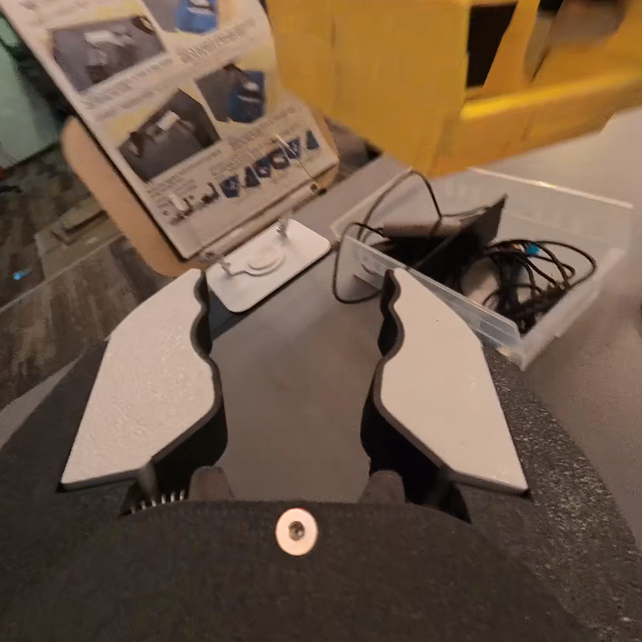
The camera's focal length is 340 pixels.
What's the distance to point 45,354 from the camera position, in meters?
1.84 meters
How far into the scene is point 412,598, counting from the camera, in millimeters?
47 millimeters
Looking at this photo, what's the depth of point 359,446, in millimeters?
402 millimeters
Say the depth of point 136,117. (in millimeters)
396 millimeters
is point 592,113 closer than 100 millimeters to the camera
no
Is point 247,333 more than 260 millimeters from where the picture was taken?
yes
